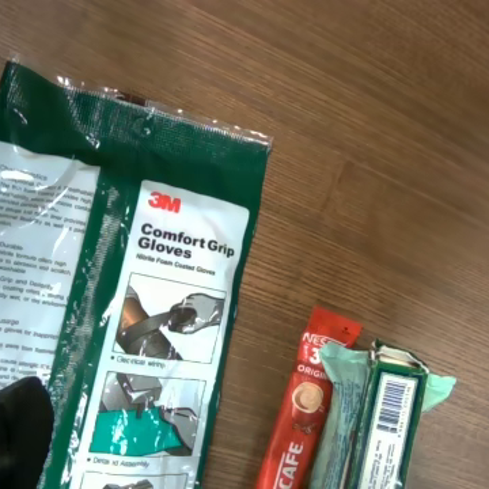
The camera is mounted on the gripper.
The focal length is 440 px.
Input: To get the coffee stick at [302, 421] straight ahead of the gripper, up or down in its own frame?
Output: down
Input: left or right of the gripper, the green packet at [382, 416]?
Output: right
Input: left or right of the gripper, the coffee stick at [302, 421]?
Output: right
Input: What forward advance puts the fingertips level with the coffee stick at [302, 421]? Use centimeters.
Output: 10.9 centimeters
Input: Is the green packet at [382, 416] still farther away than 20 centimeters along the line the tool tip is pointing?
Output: no
